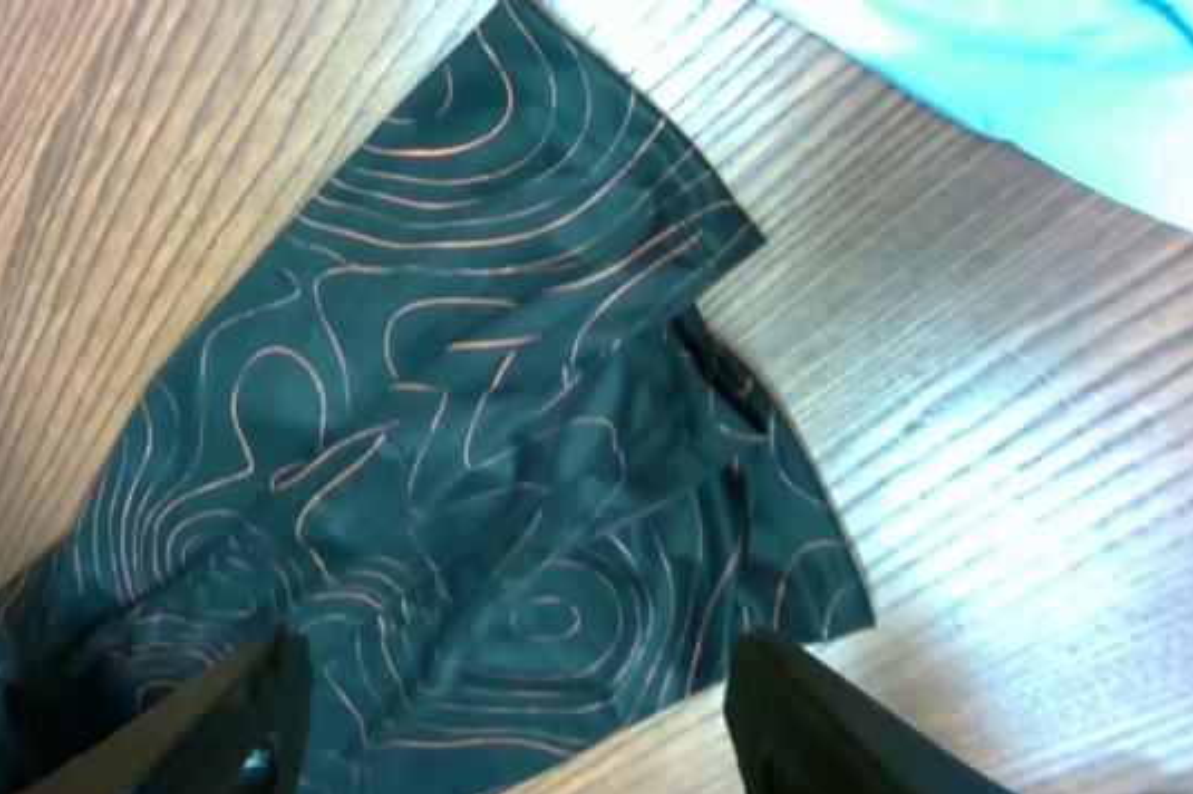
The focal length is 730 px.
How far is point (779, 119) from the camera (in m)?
0.215
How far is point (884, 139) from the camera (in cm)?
21.0
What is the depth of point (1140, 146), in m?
0.192
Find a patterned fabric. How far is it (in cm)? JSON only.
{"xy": [458, 469], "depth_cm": 27.7}
